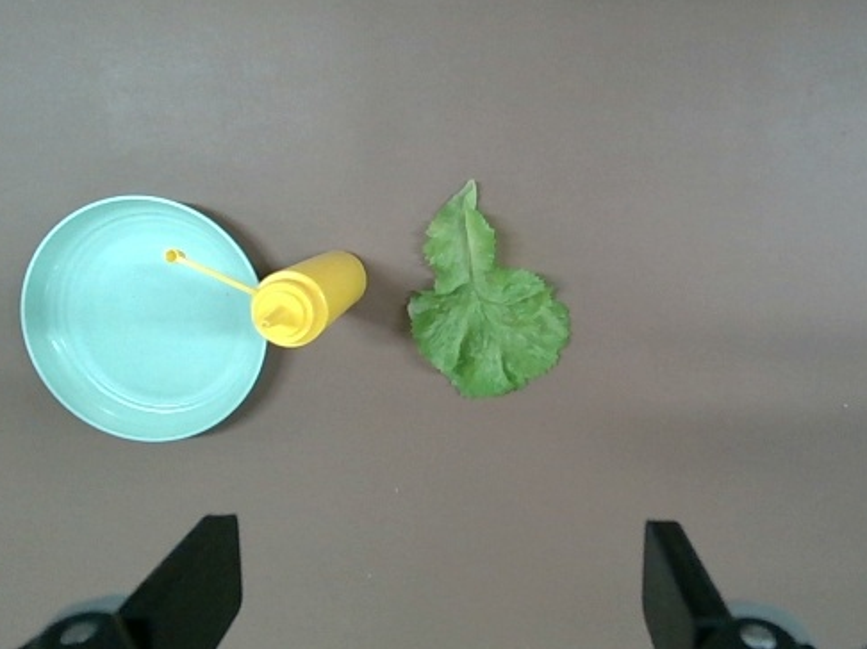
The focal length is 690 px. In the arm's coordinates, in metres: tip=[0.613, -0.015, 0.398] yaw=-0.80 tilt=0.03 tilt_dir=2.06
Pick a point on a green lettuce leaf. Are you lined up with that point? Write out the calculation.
Green lettuce leaf: pixel (487, 311)
Going straight down, the gripper lands at: (489, 307)
Offset right in the image ≈ -0.001 m
Offset up in the image ≈ -0.003 m
Image right, in the arm's axes = (cos(yaw), sin(yaw)) = (cos(-0.80), sin(-0.80)) = (0.697, -0.717)
Image up, in the arm's axes = (-sin(yaw), cos(yaw)) = (0.717, 0.697)
Move = offset right × image right + offset up × image up = -0.001 × (0.697, -0.717) + (-0.003) × (0.717, 0.697) = (-0.003, -0.001) m
Target = tip + move = (0.613, -0.015) + (-0.003, -0.001) = (0.610, -0.016) m
Distance to move = √((-0.003)² + (-0.001)²) = 0.003 m
Lined up (within 0.02 m)? 0.003 < 0.02, so yes
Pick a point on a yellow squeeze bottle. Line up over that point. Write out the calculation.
Yellow squeeze bottle: pixel (307, 300)
Going straight down, the gripper lands at: (489, 307)
Offset right in the image ≈ -0.104 m
Offset up in the image ≈ 0.025 m
Image right, in the arm's axes = (cos(yaw), sin(yaw)) = (cos(-0.80), sin(-0.80)) = (0.697, -0.717)
Image up, in the arm's axes = (-sin(yaw), cos(yaw)) = (0.717, 0.697)
Move = offset right × image right + offset up × image up = -0.104 × (0.697, -0.717) + 0.025 × (0.717, 0.697) = (-0.055, 0.092) m
Target = tip + move = (0.613, -0.015) + (-0.055, 0.092) = (0.558, 0.077) m
Distance to move = √((-0.055)² + 0.092²) = 0.107 m
Lined up to begin with (within 0.02 m)? 0.107 ≥ 0.02, so no
